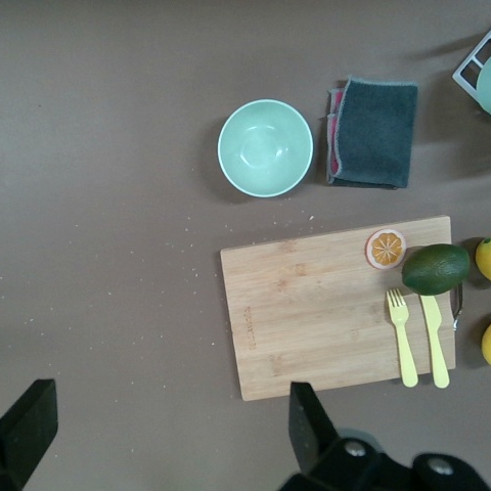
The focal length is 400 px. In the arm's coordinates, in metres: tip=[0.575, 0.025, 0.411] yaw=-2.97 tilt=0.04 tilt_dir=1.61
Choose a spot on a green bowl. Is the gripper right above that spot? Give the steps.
Green bowl: pixel (265, 138)
Where the gripper would land: (194, 243)
Offset right in the image ≈ 0.098 m
Offset up in the image ≈ 0.144 m
Image right, in the arm's axes = (cos(yaw), sin(yaw)) = (cos(-2.97), sin(-2.97)) = (-0.985, -0.171)
Image up, in the arm's axes = (-sin(yaw), cos(yaw)) = (0.171, -0.985)
Move = offset right × image right + offset up × image up = 0.098 × (-0.985, -0.171) + 0.144 × (0.171, -0.985) = (-0.072, -0.159) m
Target = tip + move = (0.575, 0.025) + (-0.072, -0.159) = (0.503, -0.134) m
Distance to move = √((-0.072)² + (-0.159)²) = 0.175 m
Lined up (within 0.02 m)? 0.175 ≥ 0.02, so no
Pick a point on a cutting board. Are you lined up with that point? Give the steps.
Cutting board: pixel (308, 311)
Where the gripper would land: (194, 243)
Offset right in the image ≈ 0.165 m
Offset up in the image ≈ -0.101 m
Image right, in the arm's axes = (cos(yaw), sin(yaw)) = (cos(-2.97), sin(-2.97)) = (-0.985, -0.171)
Image up, in the arm's axes = (-sin(yaw), cos(yaw)) = (0.171, -0.985)
Move = offset right × image right + offset up × image up = 0.165 × (-0.985, -0.171) + (-0.101) × (0.171, -0.985) = (-0.180, 0.071) m
Target = tip + move = (0.575, 0.025) + (-0.180, 0.071) = (0.395, 0.096) m
Distance to move = √((-0.180)² + 0.071²) = 0.193 m
Lined up (within 0.02 m)? 0.193 ≥ 0.02, so no
